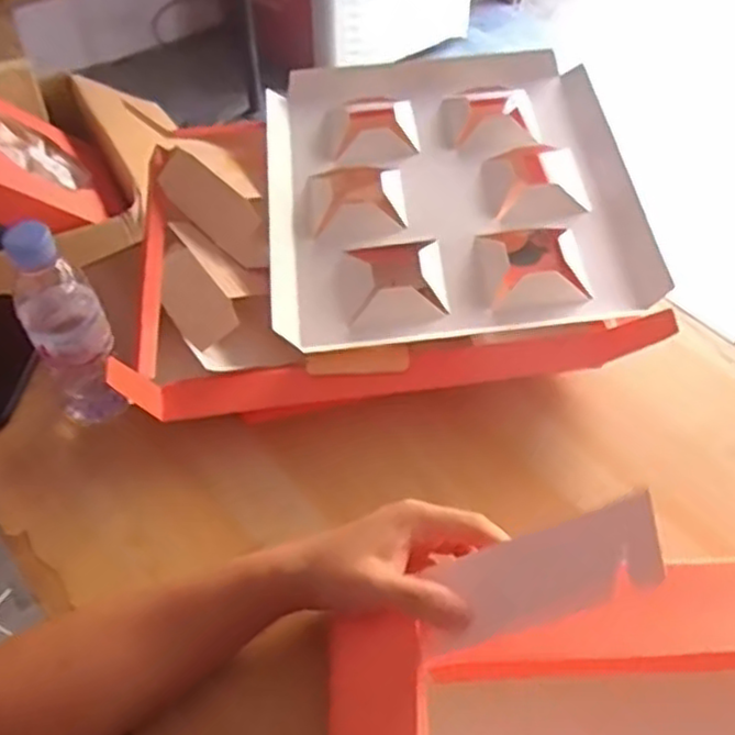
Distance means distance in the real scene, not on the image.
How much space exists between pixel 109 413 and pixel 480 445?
0.317m

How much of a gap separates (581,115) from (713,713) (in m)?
0.581

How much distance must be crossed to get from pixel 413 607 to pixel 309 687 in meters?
0.100

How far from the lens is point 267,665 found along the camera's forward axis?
509mm

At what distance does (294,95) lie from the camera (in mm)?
874

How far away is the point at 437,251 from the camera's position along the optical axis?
0.709 m

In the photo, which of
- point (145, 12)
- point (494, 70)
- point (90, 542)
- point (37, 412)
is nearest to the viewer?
point (90, 542)

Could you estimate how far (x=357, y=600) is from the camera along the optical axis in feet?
1.553

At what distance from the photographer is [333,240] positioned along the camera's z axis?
2.385 feet

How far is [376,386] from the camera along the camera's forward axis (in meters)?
0.644

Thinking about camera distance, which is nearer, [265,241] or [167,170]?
[265,241]

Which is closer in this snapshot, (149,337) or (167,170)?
(149,337)

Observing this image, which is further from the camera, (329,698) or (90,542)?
(90,542)

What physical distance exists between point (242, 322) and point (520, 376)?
0.238m

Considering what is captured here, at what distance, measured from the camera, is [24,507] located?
622 millimetres

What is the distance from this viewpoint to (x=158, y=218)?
789 millimetres

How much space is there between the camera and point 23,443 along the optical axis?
2.171 feet

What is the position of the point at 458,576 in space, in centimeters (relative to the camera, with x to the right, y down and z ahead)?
(5.4, 12.3, 45.9)

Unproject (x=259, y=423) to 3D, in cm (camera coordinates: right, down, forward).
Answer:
(-8.8, 4.7, 64.6)

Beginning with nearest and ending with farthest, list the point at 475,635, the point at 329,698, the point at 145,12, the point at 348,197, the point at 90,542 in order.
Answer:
the point at 475,635 < the point at 329,698 < the point at 90,542 < the point at 348,197 < the point at 145,12

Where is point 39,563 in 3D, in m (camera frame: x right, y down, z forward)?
(-0.242, 0.144, 0.577)

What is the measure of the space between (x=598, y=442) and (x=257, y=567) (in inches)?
11.91
